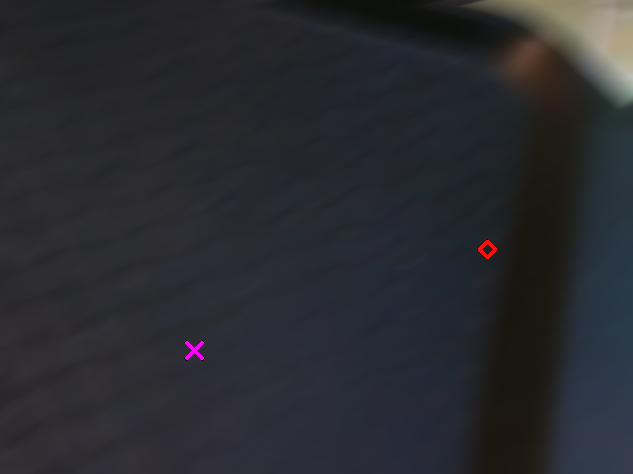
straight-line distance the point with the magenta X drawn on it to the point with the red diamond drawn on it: 0.081 m
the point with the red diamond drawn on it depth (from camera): 0.293 m
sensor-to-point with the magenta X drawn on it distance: 0.265 m
